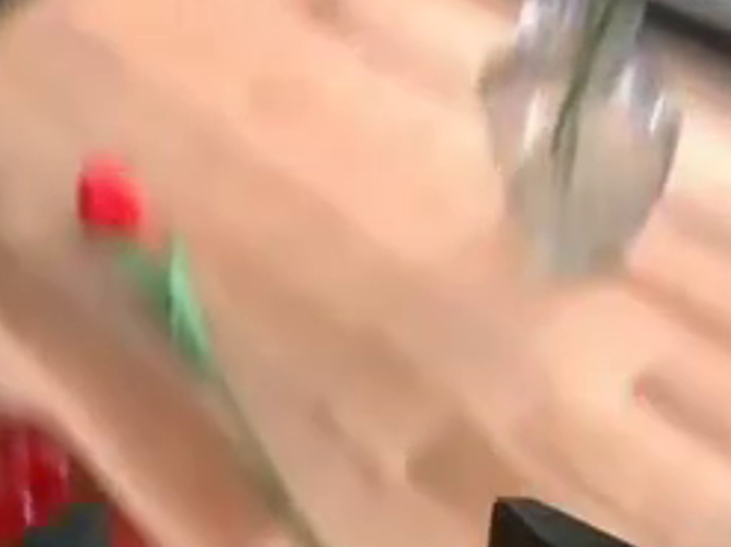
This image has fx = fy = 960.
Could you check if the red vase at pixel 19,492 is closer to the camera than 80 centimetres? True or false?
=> True.
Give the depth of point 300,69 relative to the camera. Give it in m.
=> 0.596 metres.
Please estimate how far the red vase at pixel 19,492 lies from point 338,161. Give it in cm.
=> 29.1 centimetres.
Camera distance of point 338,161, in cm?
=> 54.5 centimetres.
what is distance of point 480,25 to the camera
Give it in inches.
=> 23.4 inches.
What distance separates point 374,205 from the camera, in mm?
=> 521 millimetres.
